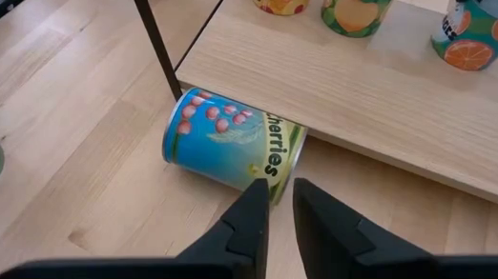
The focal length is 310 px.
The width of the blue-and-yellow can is 62 millimeters.
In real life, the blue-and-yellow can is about 97 millimeters long.
